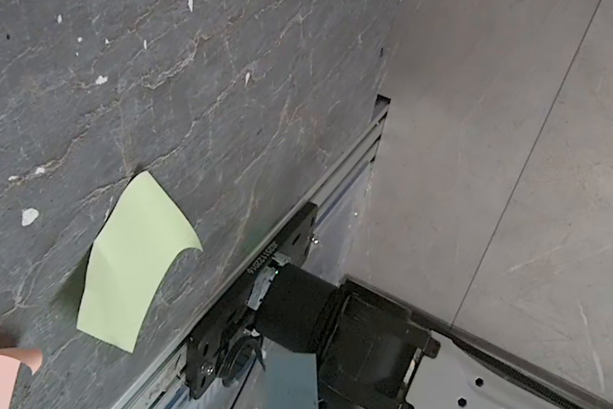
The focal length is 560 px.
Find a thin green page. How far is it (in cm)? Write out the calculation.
Location: (147, 234)
Opposite edges: (86, 332), (173, 202)
Size in the image = √((173 − 86)² + (332 − 202)²) = 156 px
Actual size ≈ 7.5 cm
Depth = focal length × actual size / size in the image = 560 × 7.5 / 156 = 26.9 cm
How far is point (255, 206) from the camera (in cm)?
41.6
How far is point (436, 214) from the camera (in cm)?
73.4
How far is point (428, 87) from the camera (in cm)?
65.9
